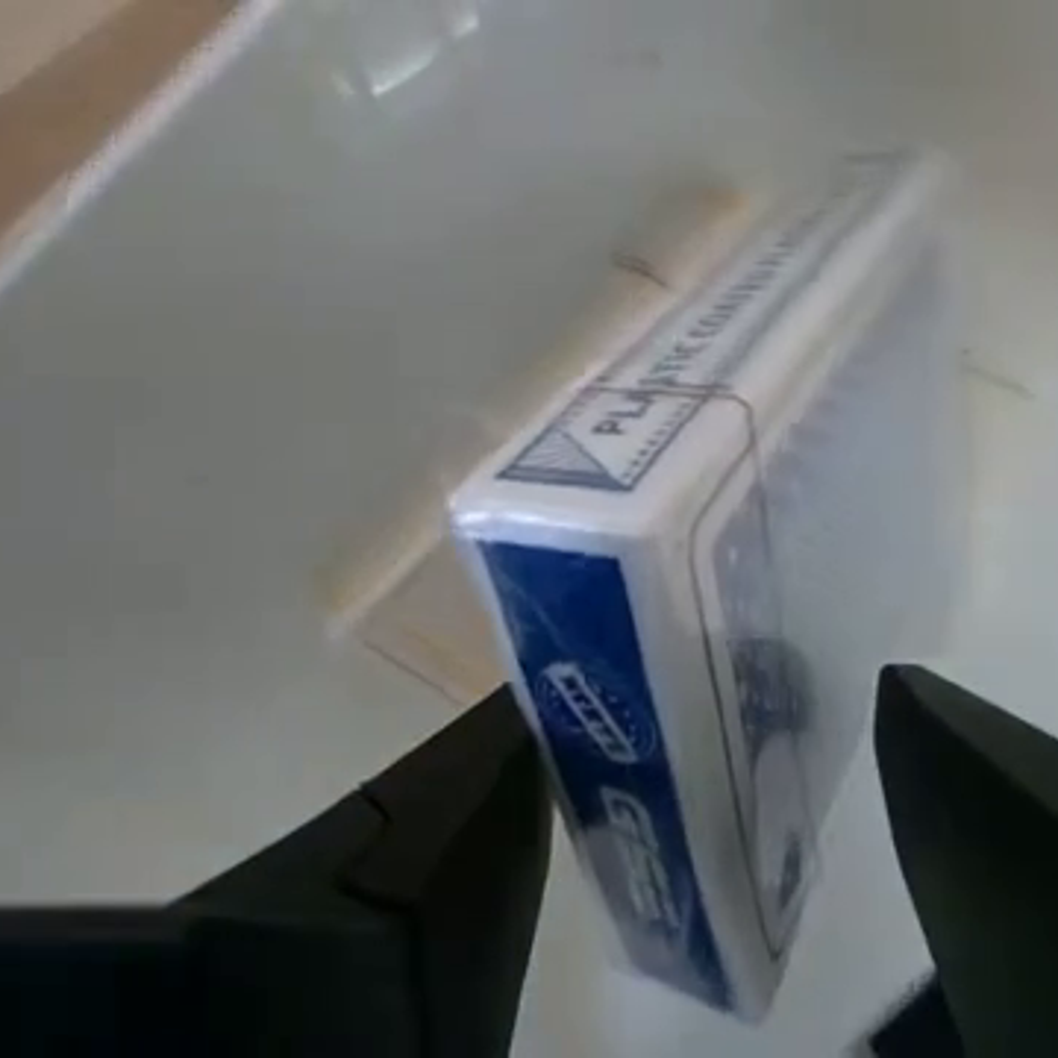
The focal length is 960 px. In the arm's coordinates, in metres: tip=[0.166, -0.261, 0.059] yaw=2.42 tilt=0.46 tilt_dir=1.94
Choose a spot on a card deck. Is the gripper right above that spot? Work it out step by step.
Card deck: pixel (706, 706)
Where the gripper would land: (728, 704)
Gap right in the picture ≈ -0.012 m
Gap up in the picture ≈ 0.018 m
Picture right, in the arm's axes = (cos(yaw), sin(yaw)) = (cos(2.42), sin(2.42)) = (-0.751, 0.661)
Picture up, in the arm's axes = (-sin(yaw), cos(yaw)) = (-0.661, -0.751)
Move = gap right * picture right + gap up * picture up = -0.012 * (-0.751, 0.661) + 0.018 * (-0.661, -0.751) = (-0.003, -0.021) m
Target = tip + move = (0.166, -0.261) + (-0.003, -0.021) = (0.163, -0.282) m
Length of the move = sqrt((-0.003)^2 + (-0.021)^2) = 0.021 m
Lined up (within 0.02 m)? 0.021 >= 0.02, so no
